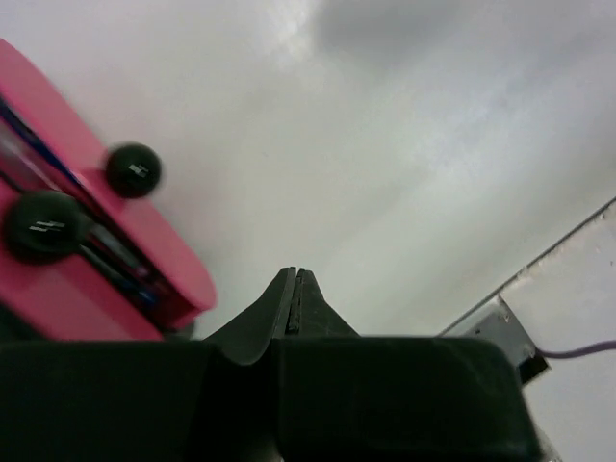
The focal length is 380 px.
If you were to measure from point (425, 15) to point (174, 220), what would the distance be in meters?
0.254

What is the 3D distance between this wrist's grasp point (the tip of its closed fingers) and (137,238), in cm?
9.7

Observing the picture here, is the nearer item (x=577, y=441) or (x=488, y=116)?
(x=488, y=116)

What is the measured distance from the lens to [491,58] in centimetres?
30.5

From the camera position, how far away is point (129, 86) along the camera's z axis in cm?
27.1

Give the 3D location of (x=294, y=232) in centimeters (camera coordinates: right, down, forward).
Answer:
(-1.5, 0.1, 32.6)

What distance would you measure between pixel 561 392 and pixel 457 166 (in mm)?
307

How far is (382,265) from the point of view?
0.349 m

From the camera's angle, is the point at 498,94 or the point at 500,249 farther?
the point at 500,249

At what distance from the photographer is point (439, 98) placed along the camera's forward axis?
0.309 m

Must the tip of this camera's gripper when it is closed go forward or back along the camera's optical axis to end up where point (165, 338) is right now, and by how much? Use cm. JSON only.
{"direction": "forward", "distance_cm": 5.7}

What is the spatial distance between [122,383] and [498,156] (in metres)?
0.360

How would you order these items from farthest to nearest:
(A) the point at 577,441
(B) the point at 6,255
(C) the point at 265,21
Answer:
1. (A) the point at 577,441
2. (C) the point at 265,21
3. (B) the point at 6,255

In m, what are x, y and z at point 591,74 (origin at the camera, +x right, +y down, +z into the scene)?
(0.241, -0.135, 0.322)

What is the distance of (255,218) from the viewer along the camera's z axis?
317 mm

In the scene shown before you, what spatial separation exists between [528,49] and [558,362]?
0.328 meters

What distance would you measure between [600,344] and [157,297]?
463mm

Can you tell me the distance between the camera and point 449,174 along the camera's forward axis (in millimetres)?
331

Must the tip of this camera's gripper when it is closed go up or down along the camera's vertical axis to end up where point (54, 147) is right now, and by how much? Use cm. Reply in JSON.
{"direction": "up", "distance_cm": 5.8}

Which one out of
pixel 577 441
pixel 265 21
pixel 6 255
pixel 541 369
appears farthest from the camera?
pixel 577 441

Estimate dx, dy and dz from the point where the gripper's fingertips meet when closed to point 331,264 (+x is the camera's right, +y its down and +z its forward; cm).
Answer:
(2.5, 1.1, 19.1)

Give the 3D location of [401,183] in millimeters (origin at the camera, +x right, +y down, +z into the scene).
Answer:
(78, -42, 327)

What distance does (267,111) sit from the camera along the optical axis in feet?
0.956

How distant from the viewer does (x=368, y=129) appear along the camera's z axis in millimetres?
308

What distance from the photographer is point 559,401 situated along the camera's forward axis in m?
0.434

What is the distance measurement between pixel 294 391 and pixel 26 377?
0.89 inches

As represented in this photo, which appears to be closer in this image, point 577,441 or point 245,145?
point 245,145
